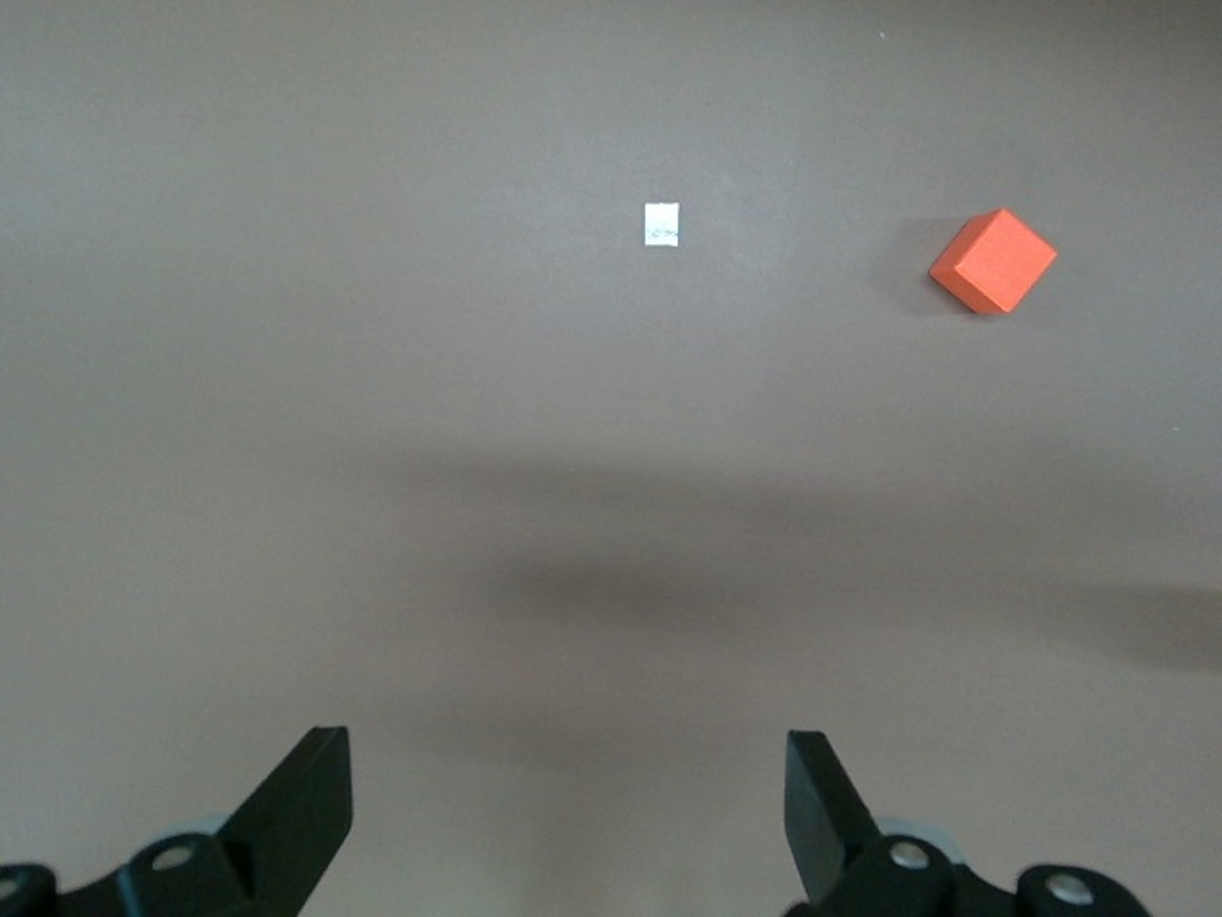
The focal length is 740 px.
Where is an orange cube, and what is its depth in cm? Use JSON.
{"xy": [995, 258], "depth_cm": 48.6}
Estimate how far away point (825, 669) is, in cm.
59.8
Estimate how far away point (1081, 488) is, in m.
0.560
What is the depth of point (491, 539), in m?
0.585
